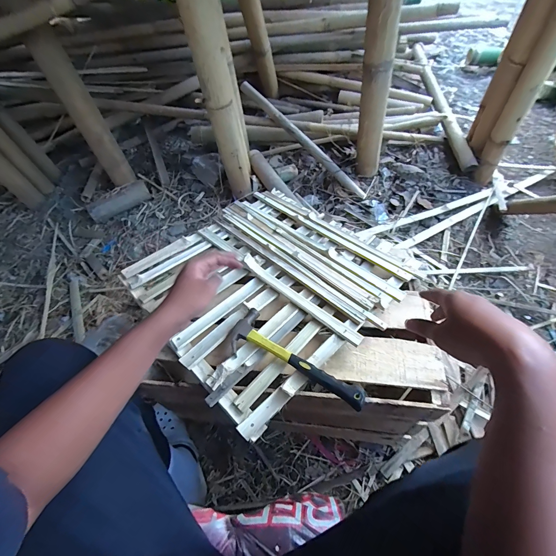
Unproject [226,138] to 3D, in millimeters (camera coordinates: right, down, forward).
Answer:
(-189, -515, 1111)

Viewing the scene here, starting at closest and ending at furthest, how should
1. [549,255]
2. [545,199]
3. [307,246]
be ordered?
[307,246], [545,199], [549,255]

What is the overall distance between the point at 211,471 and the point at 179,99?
5.337 ft

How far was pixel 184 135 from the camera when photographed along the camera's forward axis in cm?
164.5

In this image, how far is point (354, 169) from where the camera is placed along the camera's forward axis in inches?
53.16

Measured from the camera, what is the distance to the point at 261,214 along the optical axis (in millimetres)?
831

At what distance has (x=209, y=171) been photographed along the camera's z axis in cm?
133.8

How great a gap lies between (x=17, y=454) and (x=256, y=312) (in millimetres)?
392

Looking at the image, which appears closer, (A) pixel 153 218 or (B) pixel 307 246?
(B) pixel 307 246

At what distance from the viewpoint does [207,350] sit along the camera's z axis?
0.57 m

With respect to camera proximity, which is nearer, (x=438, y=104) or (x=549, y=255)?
(x=549, y=255)

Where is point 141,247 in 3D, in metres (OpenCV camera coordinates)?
(-0.543, -0.122, 1.200)

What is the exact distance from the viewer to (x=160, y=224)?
1.26 metres

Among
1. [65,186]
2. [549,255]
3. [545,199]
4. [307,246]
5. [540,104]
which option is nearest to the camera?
[307,246]

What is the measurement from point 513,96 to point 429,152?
35.7 centimetres

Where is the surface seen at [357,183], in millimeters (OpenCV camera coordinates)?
(350, -416, 1323)

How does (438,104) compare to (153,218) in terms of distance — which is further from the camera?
(438,104)

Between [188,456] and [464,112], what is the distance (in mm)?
2044

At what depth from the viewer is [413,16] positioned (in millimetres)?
1287

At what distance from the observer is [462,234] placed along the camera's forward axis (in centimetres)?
113.4

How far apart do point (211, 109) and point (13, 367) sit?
2.967 ft

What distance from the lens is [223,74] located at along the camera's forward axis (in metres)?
0.97

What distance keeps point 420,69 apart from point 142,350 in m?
1.91
